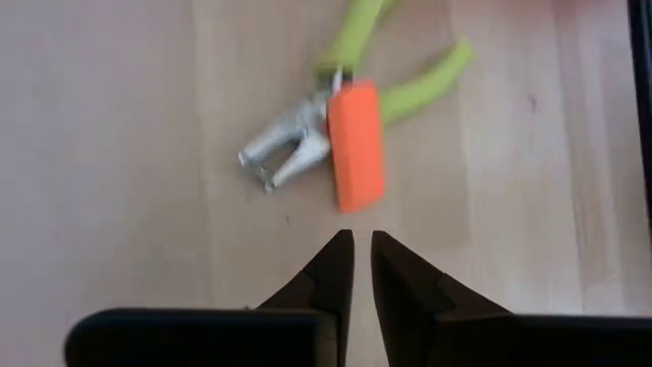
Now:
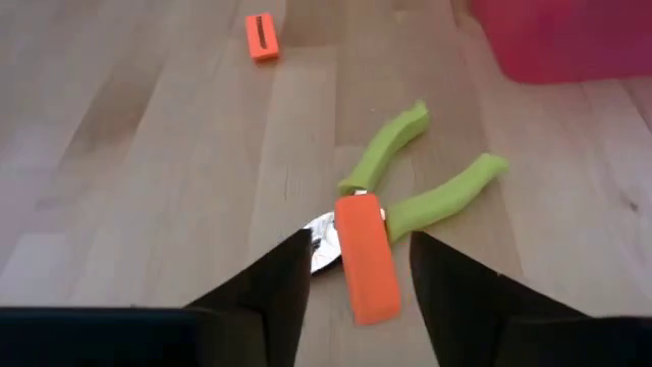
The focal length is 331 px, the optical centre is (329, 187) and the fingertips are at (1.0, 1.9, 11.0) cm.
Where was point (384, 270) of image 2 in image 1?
[375, 164]
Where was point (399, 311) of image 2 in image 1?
[378, 199]
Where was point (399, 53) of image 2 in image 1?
out of view
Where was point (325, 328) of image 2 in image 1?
[311, 217]
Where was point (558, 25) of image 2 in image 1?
out of view
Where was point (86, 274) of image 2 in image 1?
out of view
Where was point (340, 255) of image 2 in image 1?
[331, 149]
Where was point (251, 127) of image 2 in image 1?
out of view
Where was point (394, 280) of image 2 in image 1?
[382, 175]
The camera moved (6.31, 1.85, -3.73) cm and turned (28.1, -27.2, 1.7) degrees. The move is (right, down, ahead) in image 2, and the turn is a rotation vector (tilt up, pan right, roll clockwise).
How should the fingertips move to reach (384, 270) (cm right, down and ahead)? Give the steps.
Match in image 1: (375, 164)
Lens distortion: small
Corrected for the turn = (375, 164) rotated by (-28.1, 27.2, -1.7) degrees = (584, 349)
Disparity in x = 584 - 384 = 200 px
Pixels from centre = 584 - 329 = 255 px
Depth = (focal length * move right - pixels from centre * move ahead) / disparity = (331 * 6.31 - 255 * (-3.73)) / 200 = (2088.61 - (-951.15)) / 200 = 3039.76 / 200 = 15.2 cm
Right of the camera = (x - centre x) * depth / focal length = (384 - 329) * 15.2 / 331 = 2.5 cm
Down from the camera = (y - centre y) * depth / focal length = (270 - 187) * 15.2 / 331 = 3.8 cm
Offset = (right, down, depth) - fingertips = (2.5, 3.8, 15.2) - (1.0, 1.9, 11.0) = (1.5, 1.9, 4.2) cm
Between the fingers? no
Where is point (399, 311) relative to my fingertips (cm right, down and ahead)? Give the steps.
Match in image 1: (378, 199)
Lens distortion: small
Corrected for the turn = (378, 199) rotated by (-28.1, 27.2, -1.7) degrees = (602, 405)
Disparity in x = 602 - 399 = 203 px
Pixels from centre = 602 - 329 = 273 px
Depth = (focal length * move right - pixels from centre * move ahead) / disparity = (331 * 6.31 - 273 * (-3.73)) / 203 = (2088.61 - (-1018.29)) / 203 = 3106.9 / 203 = 15.3 cm
Right of the camera = (x - centre x) * depth / focal length = (399 - 329) * 15.3 / 331 = 3.2 cm
Down from the camera = (y - centre y) * depth / focal length = (311 - 187) * 15.3 / 331 = 5.7 cm
Offset = (right, down, depth) - fingertips = (3.2, 5.7, 15.3) - (1.0, 1.9, 11.0) = (2.2, 3.8, 4.3) cm
Between the fingers? no
